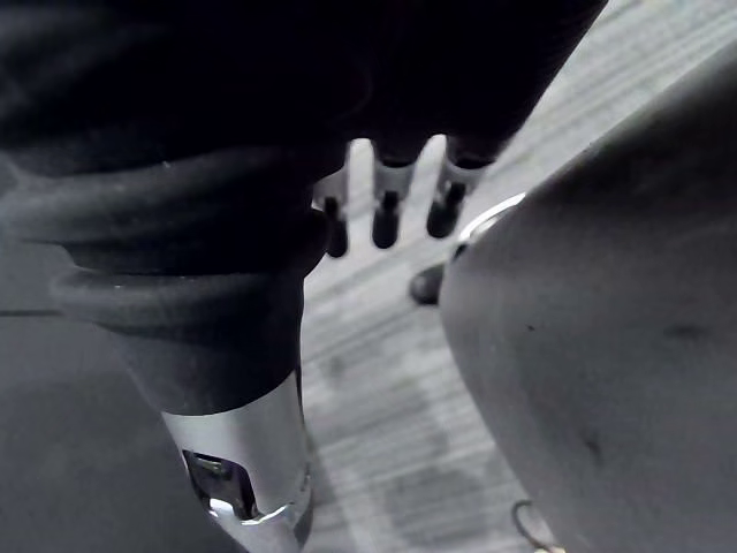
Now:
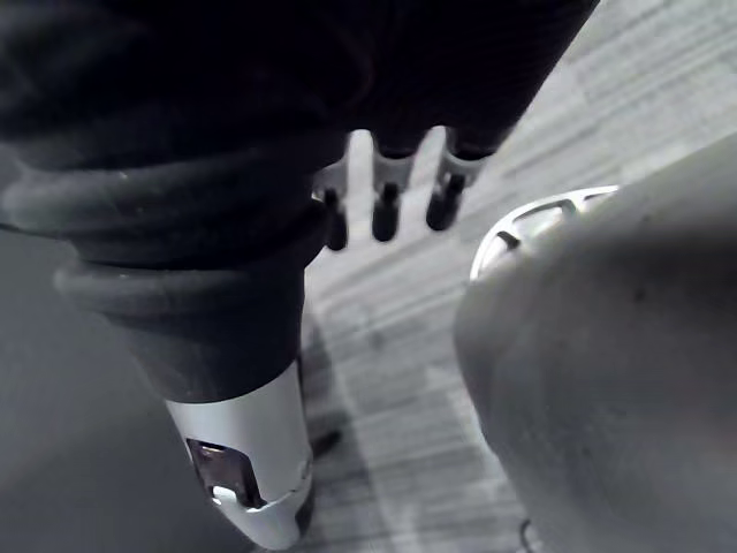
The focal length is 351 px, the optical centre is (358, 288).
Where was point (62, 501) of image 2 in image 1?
out of view
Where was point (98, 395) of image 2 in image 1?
[36, 486]
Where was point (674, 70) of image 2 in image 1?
[596, 98]
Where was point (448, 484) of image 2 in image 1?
[414, 502]
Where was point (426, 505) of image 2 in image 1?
[395, 524]
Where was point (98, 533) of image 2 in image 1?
out of view
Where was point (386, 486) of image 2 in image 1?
[355, 510]
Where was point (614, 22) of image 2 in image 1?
hidden
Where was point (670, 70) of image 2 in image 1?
[593, 98]
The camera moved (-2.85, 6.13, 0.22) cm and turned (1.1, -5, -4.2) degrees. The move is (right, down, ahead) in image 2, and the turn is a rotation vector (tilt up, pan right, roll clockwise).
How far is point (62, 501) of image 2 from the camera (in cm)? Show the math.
In image 1: out of view, so can't triangulate
Depth: about 26.8 cm
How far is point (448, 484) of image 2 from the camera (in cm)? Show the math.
In image 1: (414, 502)
Lens distortion: small
Without the rotation = (414, 502) rotated by (-1.1, 5, 4.2) degrees = (430, 520)
Shift in y = 520 - 484 = 36 px
Pixels from centre = 520 - 288 = 232 px
Depth = (focal length * move down - pixels from centre * move ahead) / shift = (351 * 6.13 - 232 * 0.22) / 36 = (2151.63 - 51.04) / 36 = 2100.59 / 36 = 58.3 cm
